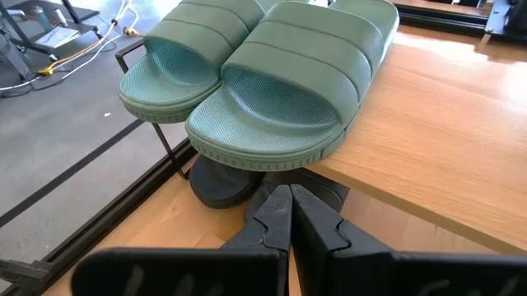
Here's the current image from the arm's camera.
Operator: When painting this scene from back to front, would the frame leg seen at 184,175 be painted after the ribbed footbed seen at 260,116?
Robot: no
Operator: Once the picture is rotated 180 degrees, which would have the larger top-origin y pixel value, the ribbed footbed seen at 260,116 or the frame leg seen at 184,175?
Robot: the ribbed footbed
